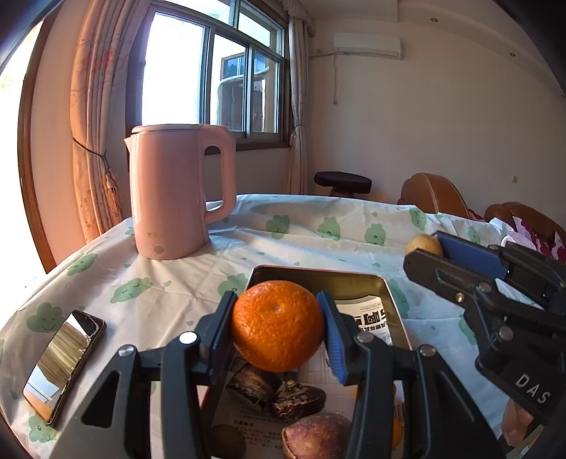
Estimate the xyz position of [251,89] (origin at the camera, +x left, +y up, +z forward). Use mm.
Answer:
(216, 1297, 1499)

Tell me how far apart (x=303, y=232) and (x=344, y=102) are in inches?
94.55

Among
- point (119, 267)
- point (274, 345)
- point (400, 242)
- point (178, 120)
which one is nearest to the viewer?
point (274, 345)

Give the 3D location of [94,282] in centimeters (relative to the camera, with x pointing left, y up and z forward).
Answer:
(27.3, -6.1, 23.4)

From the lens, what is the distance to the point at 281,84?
185.3 cm

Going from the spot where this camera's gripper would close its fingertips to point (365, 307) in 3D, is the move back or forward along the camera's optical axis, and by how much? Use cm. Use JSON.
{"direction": "forward", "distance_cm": 9.8}

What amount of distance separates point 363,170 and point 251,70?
1632mm

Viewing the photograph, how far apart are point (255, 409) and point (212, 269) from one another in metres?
0.21

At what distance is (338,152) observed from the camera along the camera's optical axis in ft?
7.61

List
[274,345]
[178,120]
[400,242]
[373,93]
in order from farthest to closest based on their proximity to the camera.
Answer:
1. [373,93]
2. [178,120]
3. [400,242]
4. [274,345]

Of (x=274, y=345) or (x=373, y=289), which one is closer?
(x=274, y=345)

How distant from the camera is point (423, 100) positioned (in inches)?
62.76

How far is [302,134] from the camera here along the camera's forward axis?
2.14 m

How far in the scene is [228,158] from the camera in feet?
1.06

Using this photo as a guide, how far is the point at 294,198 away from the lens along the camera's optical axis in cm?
43.1

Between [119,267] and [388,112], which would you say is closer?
[119,267]

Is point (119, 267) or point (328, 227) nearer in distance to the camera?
point (119, 267)

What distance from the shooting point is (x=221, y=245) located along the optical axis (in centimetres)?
37.0

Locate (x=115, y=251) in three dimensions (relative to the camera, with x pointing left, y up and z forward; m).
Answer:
(0.277, -0.018, 0.298)

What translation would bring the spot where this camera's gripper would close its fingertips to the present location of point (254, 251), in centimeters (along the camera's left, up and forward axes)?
(3.6, 1.8, 21.8)

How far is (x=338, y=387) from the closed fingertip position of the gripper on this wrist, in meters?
0.11

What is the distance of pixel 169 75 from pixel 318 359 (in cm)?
145.2

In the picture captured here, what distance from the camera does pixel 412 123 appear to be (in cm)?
178.9

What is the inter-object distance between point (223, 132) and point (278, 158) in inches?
76.02

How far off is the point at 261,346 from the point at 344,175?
7.552ft

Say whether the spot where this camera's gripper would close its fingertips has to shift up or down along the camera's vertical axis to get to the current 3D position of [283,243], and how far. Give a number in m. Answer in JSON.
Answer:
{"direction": "up", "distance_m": 0.031}

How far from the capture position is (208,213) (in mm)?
360
